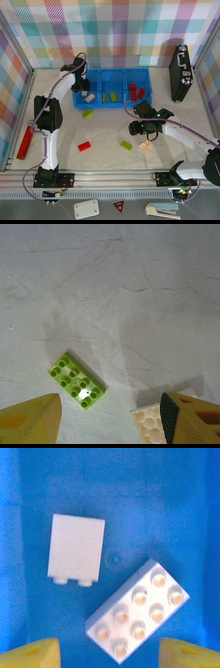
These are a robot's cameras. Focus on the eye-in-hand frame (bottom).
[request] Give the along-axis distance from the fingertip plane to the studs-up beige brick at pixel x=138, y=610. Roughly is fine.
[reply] 6 centimetres
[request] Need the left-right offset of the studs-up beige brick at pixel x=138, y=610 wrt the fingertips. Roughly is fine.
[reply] Right: 2 centimetres
